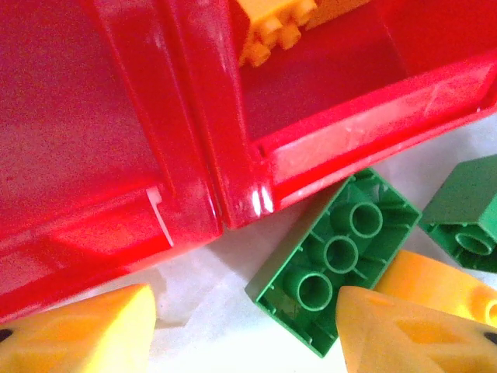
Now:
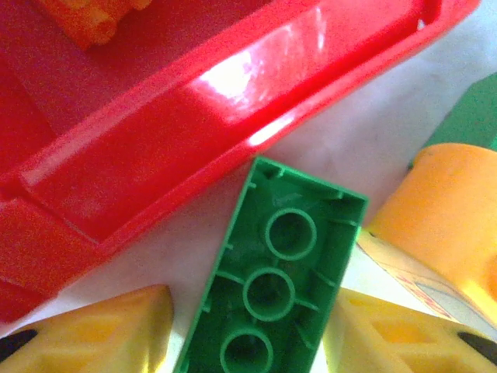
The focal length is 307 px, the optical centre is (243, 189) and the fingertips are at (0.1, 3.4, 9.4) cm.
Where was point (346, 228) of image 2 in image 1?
[398, 231]
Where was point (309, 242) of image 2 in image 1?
[377, 230]
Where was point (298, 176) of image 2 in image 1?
[382, 182]
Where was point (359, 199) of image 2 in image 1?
[415, 212]
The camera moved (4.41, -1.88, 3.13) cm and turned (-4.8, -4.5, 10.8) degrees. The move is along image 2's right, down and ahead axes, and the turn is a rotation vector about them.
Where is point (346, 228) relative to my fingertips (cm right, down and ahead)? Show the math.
In image 1: (398, 231)
Lens distortion: small
With the camera's turn undone = (398, 231) rotated by (4.8, 4.5, -10.8) degrees = (432, 173)
Disparity in x = 432 - 346 = 86 px
Pixels from centre = 432 - 243 = 189 px
Depth = (focal length * move right - pixels from centre * move ahead) / disparity = (307 * 4.41 - 189 * 3.13) / 86 = (1353.87 - 591.57) / 86 = 762.3 / 86 = 8.9 cm
Right of the camera = (x - centre x) * depth / focal length = (346 - 243) * 8.9 / 307 = 3.0 cm
Down from the camera = (y - centre y) * depth / focal length = (228 - 189) * 8.9 / 307 = 1.1 cm
Offset = (right, down, depth) - fingertips = (3.0, 1.1, 8.9) - (0.1, 3.4, 9.4) = (2.9, -2.3, -0.5) cm
Between the fingers? no
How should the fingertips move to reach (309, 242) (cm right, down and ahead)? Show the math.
In image 1: (377, 230)
Lens distortion: small
With the camera's turn undone = (377, 230) rotated by (4.8, 4.5, -10.8) degrees = (409, 176)
Disparity in x = 409 - 309 = 100 px
Pixels from centre = 409 - 243 = 166 px
Depth = (focal length * move right - pixels from centre * move ahead) / disparity = (307 * 4.41 - 166 * 3.13) / 100 = (1353.87 - 519.58) / 100 = 834.29 / 100 = 8.3 cm
Right of the camera = (x - centre x) * depth / focal length = (309 - 243) * 8.3 / 307 = 1.8 cm
Down from the camera = (y - centre y) * depth / focal length = (242 - 189) * 8.3 / 307 = 1.4 cm
Offset = (right, down, depth) - fingertips = (1.8, 1.4, 8.3) - (0.1, 3.4, 9.4) = (1.7, -2.0, -1.1) cm
Between the fingers? no
